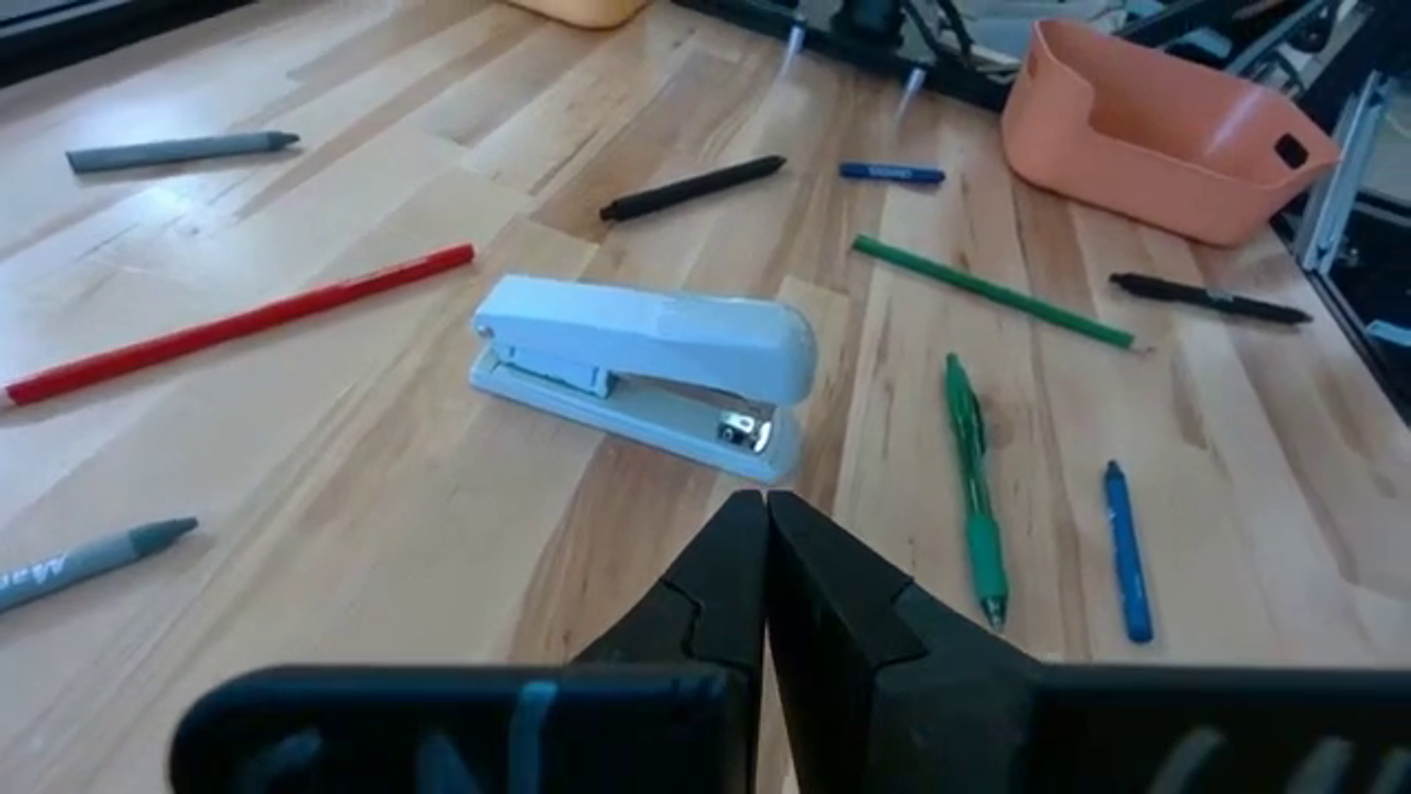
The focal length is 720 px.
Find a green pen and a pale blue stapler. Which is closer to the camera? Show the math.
Green pen: at (966, 420), depth ≈ 30.5 cm
Pale blue stapler: at (589, 342), depth ≈ 24.1 cm
Depths: 24.1 < 30.5
Closer to the camera: pale blue stapler
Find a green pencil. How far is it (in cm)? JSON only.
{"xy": [993, 290], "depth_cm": 38.8}
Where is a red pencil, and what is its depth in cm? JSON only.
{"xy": [100, 367], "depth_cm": 22.6}
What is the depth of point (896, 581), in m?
0.075
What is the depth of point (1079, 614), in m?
0.253
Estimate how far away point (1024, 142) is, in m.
0.502
